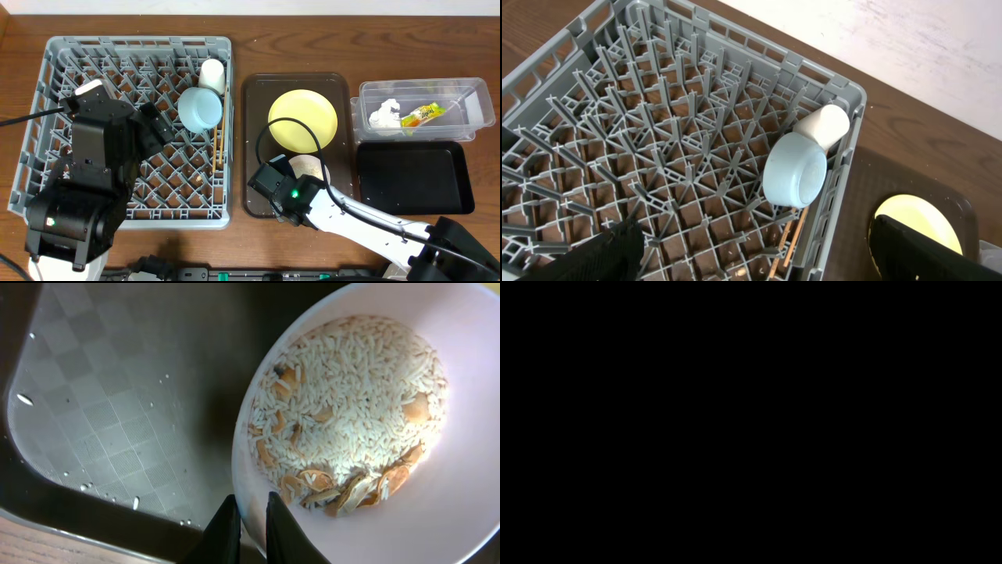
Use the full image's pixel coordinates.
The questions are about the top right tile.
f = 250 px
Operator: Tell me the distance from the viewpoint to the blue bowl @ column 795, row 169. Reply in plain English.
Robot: About 34.7 centimeters.
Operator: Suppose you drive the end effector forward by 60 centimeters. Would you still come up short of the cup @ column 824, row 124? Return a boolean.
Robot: false
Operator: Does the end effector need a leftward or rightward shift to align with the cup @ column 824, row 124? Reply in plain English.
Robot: Right, no doubt.
